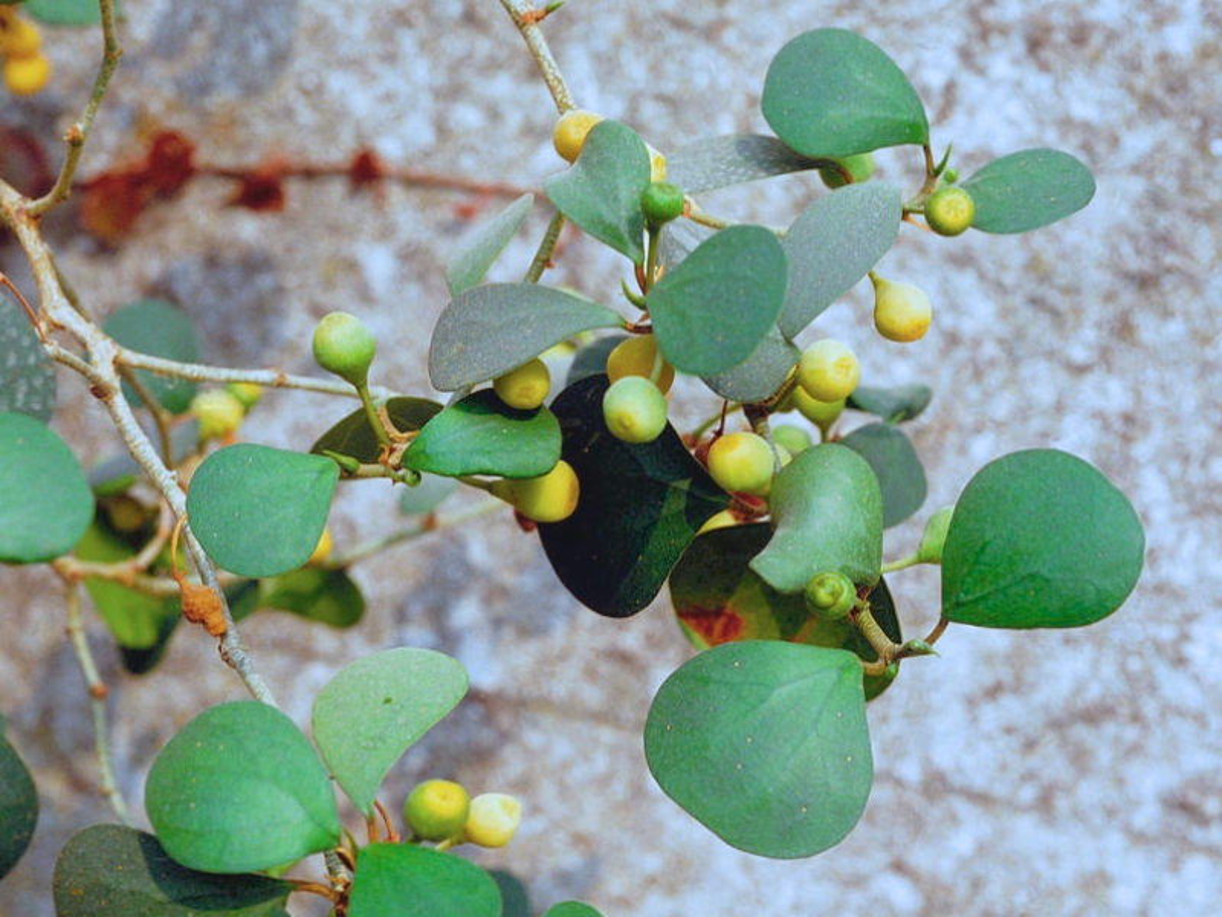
please estimate depth for the unripe fruit at 543,494
A: 29.8 centimeters
B: 56.9 centimeters
A
Guess how far the green berry at 344,347 is from the lens.
A: 29.2 centimeters
B: 20.0 centimeters
A
Estimate how far the green leaf at 622,508 lies from the green berry at 344,347 in the physical scene.
A: 5.4 centimeters
B: 3.7 centimeters
A
Give an estimate of the distance between the round green leaf at 764,745 and the unripe fruit at 543,494.
A: 5.7 centimeters
B: 11.7 centimeters
A
Give me the depth of the green leaf at 622,508.
A: 45.0 centimeters
B: 20.8 centimeters
C: 30.5 centimeters
C
